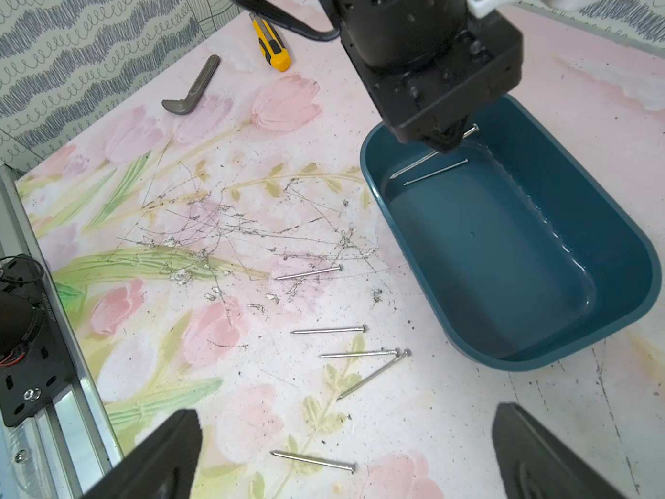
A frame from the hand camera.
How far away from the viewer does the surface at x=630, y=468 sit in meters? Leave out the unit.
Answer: 0.233
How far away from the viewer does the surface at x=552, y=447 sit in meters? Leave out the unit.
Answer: 0.072
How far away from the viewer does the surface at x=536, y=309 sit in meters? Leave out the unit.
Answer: 0.289
